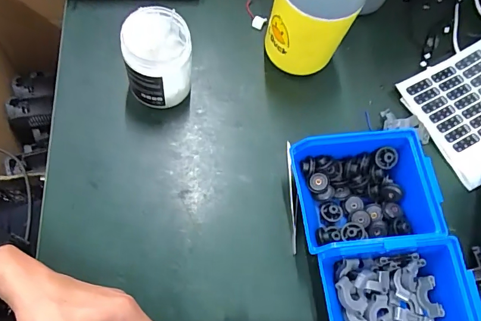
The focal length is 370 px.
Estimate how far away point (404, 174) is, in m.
0.36
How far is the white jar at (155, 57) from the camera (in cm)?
41.8
